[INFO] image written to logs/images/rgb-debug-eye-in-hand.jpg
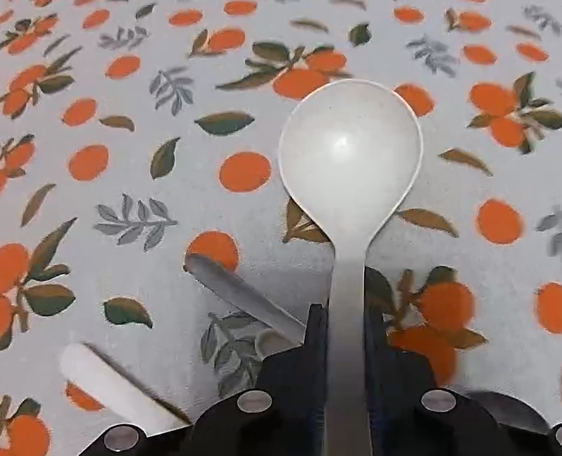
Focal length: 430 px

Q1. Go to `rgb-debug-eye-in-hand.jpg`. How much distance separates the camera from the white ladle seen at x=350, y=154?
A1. approximately 0.162 m

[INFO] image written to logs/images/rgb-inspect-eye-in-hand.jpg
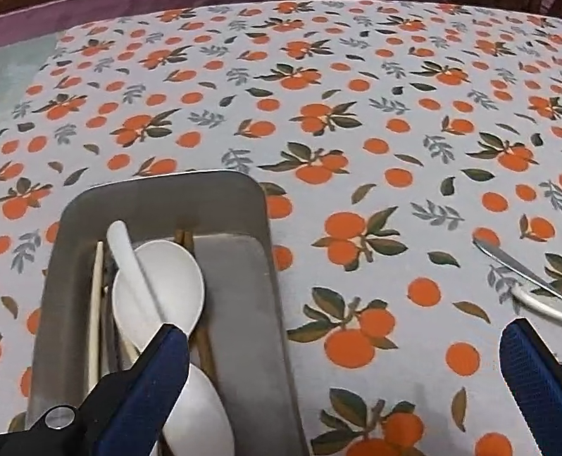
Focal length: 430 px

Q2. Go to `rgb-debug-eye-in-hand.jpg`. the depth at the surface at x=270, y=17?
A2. approximately 0.240 m

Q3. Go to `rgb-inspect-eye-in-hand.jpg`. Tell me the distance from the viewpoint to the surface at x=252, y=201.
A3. approximately 0.253 m

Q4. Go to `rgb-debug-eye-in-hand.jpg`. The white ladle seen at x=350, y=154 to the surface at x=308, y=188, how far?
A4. approximately 0.021 m

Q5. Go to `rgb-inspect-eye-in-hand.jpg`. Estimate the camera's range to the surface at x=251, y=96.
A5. approximately 0.397 m

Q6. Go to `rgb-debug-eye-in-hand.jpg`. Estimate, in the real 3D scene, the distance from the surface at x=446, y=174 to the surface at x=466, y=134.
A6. approximately 0.028 m

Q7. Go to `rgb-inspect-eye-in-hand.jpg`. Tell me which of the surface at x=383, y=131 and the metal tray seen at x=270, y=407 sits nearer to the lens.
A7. the metal tray seen at x=270, y=407

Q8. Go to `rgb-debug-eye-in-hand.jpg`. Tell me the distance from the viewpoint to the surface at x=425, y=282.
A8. approximately 0.151 m

